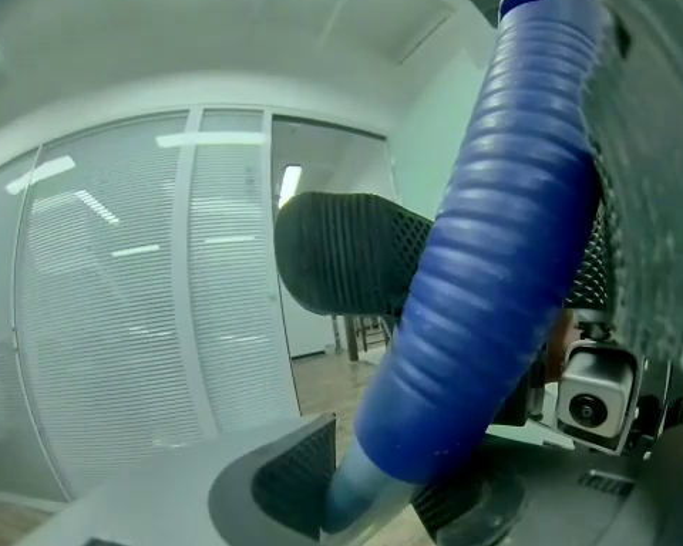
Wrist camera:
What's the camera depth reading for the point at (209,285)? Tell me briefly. Estimated at 1029 millimeters.
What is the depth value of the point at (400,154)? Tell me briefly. About 1527 millimeters from the camera.
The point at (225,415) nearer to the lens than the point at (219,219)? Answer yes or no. yes
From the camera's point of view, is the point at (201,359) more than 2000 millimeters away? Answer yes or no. no
